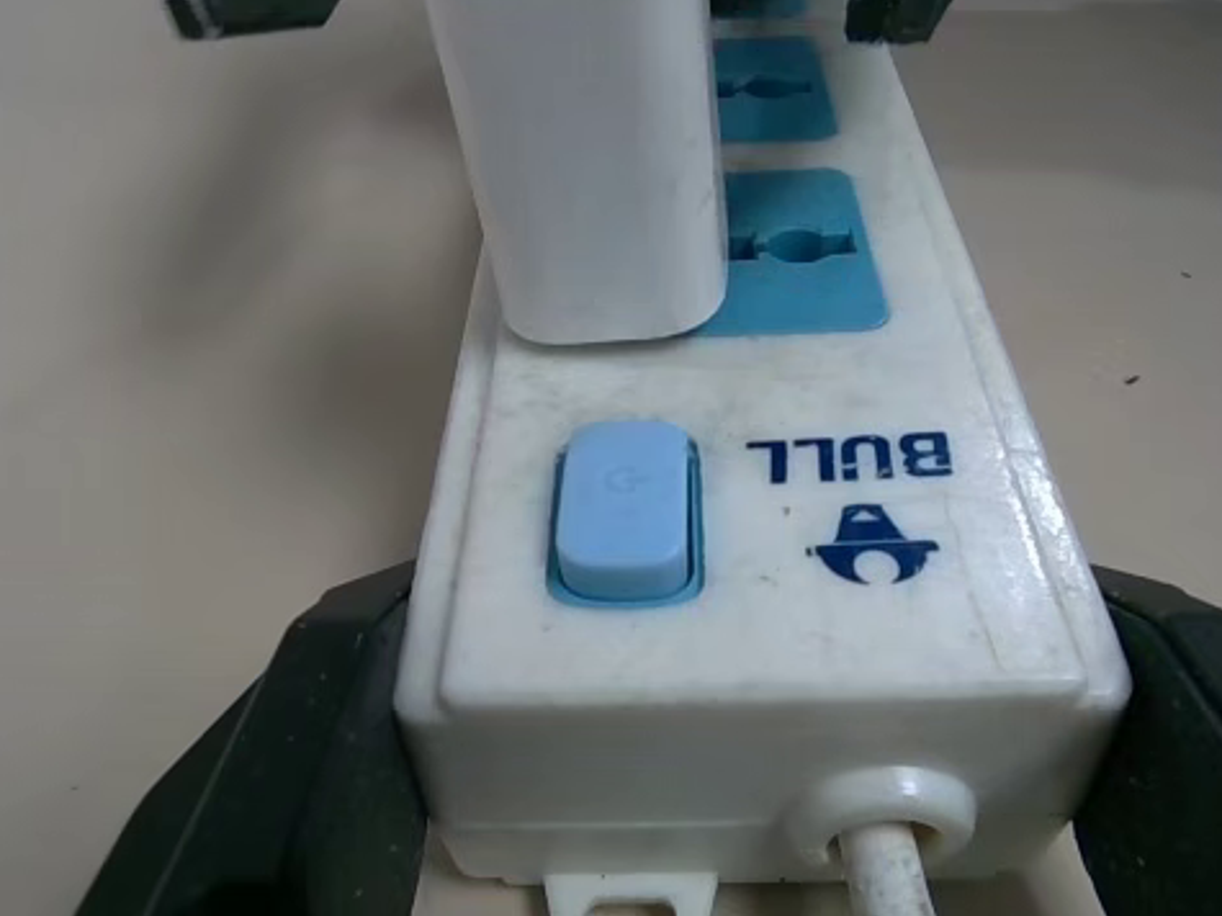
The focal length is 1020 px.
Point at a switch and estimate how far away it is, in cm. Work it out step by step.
Pixel: (626, 472)
Opposite edges: (556, 512), (690, 512)
Apparent size = 690 - 556 = 134 px
True size ≈ 1.1 cm
Depth = focal length × true size / apparent size = 1020 × 1.1 / 134 = 8.4 cm
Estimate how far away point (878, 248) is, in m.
0.115
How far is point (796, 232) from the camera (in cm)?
11.7
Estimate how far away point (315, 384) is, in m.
0.148
